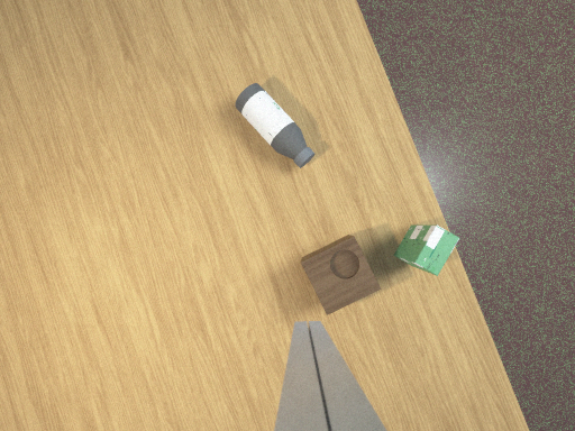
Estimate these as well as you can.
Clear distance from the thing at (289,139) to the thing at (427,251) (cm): 17.3
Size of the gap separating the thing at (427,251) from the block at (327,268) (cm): 4.5
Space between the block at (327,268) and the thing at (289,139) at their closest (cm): 11.7
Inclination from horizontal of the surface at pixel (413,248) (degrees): 90
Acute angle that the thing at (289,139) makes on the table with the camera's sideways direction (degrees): 48
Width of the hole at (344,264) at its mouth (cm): 3.8
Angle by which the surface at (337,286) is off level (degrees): 0
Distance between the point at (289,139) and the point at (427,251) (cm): 22.6
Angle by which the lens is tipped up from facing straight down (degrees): 4
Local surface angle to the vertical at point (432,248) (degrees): 90
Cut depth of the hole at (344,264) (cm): 0.8
